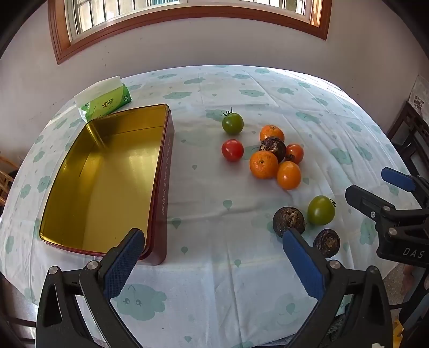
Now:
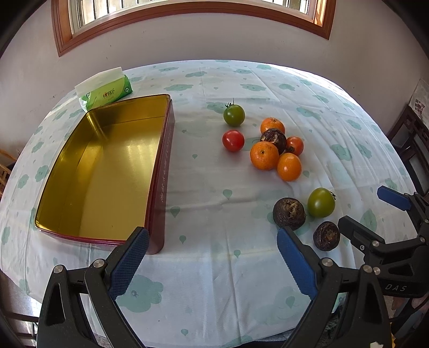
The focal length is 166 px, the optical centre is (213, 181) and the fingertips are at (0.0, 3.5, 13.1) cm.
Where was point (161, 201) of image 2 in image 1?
[162, 213]
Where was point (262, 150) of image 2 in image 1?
[261, 160]
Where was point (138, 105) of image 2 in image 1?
[137, 115]
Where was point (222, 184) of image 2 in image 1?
[222, 195]
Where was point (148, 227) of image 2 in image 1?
[150, 239]
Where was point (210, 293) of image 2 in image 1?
[212, 301]
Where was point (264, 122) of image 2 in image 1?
[263, 129]
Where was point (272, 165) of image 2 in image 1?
[271, 174]
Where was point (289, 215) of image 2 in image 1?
[289, 225]
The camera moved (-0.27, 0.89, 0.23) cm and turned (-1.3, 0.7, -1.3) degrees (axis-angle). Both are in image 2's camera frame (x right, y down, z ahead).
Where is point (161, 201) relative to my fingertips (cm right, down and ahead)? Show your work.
In image 1: (162, 213)
Lens distortion: small
Corrected for the turn = (162, 213) rotated by (1.3, -0.7, 1.3) degrees = (159, 208)
Disparity in y = 208 - 201 = 7 px, too small to triangulate
Estimated depth: about 16.5 cm
Right of the camera: about -5.4 cm
Down from the camera: about 2.0 cm
From the fingertips = (right, down, depth) - fingertips = (-5.4, 2.0, 16.5) - (0.0, 3.5, 13.1) = (-5.4, -1.5, 3.4) cm
Between the fingers? no
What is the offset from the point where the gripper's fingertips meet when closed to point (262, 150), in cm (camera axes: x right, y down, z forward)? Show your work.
In image 1: (261, 160)
Lens distortion: small
Corrected for the turn = (261, 160) rotated by (1.3, -0.7, 1.3) degrees = (259, 157)
Disparity in y = 157 - 150 = 7 px, too small to triangulate
Estimated depth: about 19.8 cm
Right of the camera: about 6.1 cm
Down from the camera: about -3.9 cm
From the fingertips = (right, down, depth) - fingertips = (6.1, -3.9, 19.8) - (0.0, 3.5, 13.1) = (6.1, -7.4, 6.7) cm
Between the fingers? no
